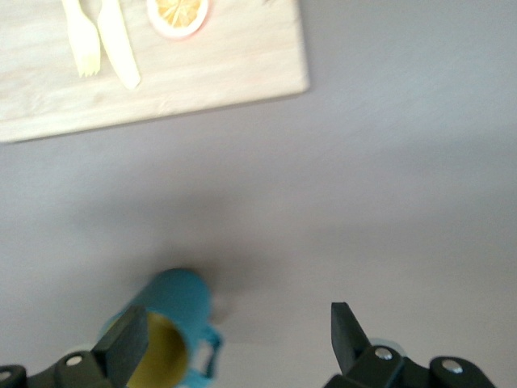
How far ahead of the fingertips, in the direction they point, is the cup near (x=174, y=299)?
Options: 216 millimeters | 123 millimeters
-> 123 millimeters
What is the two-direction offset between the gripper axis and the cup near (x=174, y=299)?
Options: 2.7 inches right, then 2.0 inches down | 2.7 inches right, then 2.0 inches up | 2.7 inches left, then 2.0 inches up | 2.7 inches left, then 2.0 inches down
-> 2.7 inches left, then 2.0 inches down
